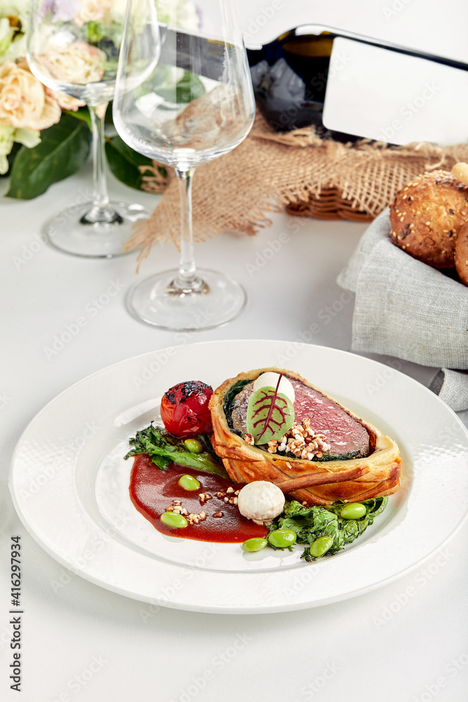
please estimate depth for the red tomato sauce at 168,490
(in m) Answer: 0.668
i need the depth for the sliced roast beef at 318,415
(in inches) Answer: 27.3
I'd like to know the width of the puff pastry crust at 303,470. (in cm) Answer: 6.5
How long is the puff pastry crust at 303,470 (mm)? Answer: 113
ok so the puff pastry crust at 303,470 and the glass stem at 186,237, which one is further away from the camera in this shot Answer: glass stem
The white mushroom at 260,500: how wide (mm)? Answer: 26
